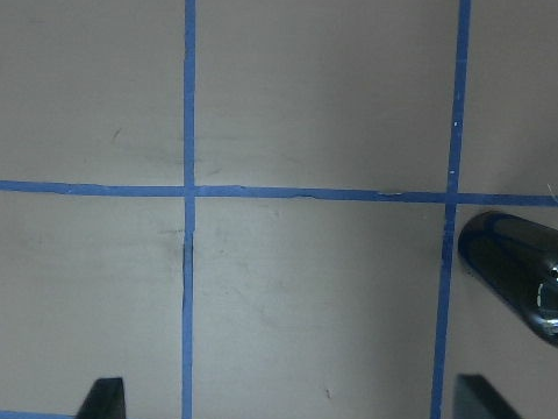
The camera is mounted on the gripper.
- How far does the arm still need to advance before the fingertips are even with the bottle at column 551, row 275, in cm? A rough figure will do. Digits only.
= 18
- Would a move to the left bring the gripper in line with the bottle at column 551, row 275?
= no
